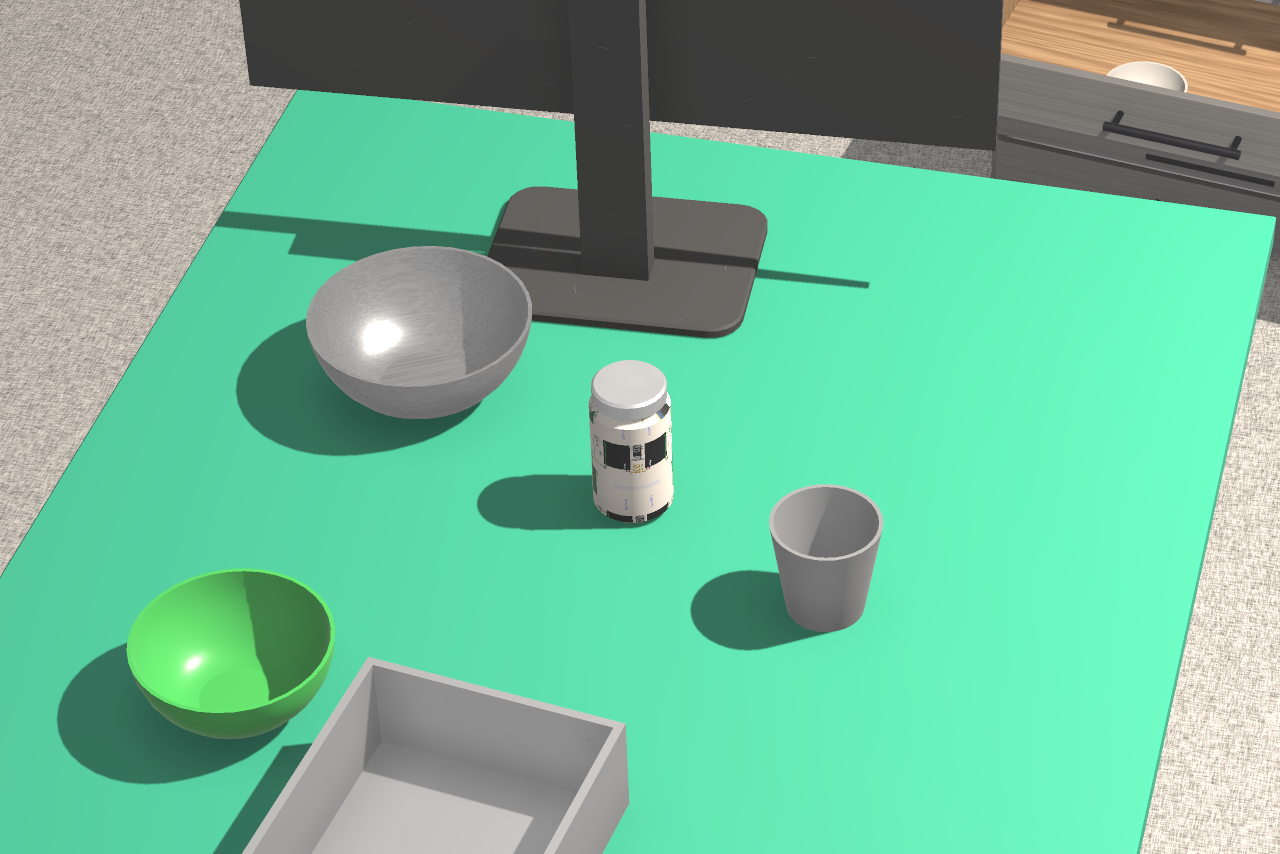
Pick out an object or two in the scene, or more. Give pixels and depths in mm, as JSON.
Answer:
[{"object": "monitor", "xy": [634, 82], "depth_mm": 2614}, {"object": "bowl", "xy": [420, 329], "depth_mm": 2694}]

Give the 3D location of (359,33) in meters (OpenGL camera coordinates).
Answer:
(-0.221, 0.310, -2.667)

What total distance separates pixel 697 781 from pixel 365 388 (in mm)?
439

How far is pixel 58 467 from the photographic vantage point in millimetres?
3871

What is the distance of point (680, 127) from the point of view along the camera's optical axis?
4346 millimetres

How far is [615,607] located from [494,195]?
518 mm

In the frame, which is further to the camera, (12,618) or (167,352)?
(167,352)

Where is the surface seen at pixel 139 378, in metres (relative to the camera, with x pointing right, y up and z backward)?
(-0.396, 0.038, -2.678)

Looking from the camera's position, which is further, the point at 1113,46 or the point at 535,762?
the point at 1113,46

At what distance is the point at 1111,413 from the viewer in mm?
2610

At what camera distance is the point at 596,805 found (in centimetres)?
223.9

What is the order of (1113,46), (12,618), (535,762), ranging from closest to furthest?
(535,762), (12,618), (1113,46)

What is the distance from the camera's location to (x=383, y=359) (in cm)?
267.7

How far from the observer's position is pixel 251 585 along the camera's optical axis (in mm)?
2418

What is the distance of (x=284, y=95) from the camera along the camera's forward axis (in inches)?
174.32

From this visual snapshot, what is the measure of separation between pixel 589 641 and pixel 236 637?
25.3 centimetres

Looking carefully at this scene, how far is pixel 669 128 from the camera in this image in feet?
14.256

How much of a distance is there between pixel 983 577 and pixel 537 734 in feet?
1.249
